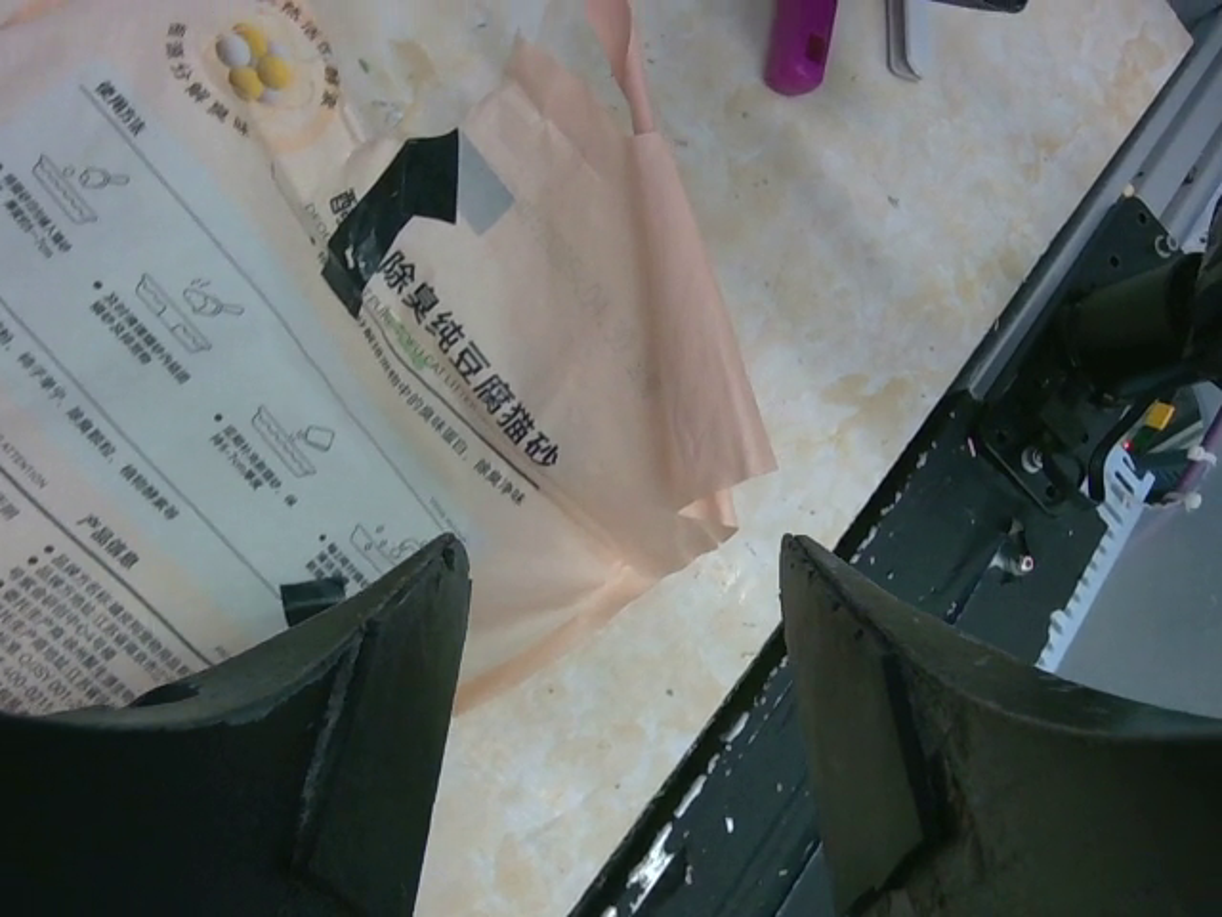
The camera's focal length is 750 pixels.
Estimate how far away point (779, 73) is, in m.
0.35
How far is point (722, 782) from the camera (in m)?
0.31
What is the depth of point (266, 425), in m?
0.21
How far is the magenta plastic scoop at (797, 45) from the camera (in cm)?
34.8
